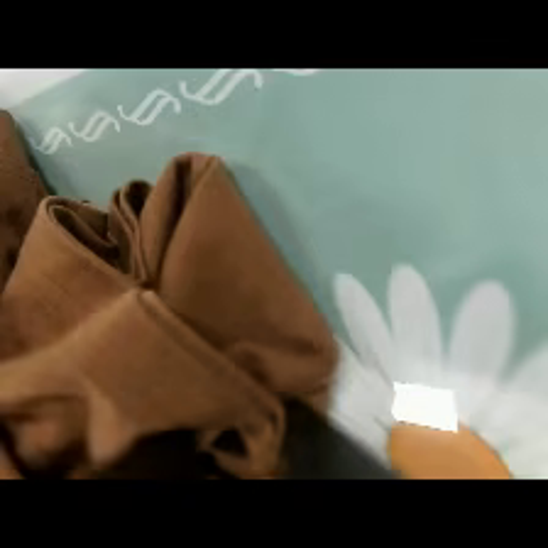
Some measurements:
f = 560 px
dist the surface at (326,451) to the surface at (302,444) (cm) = 0.9
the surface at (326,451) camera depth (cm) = 15.6
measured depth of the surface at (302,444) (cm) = 16.3
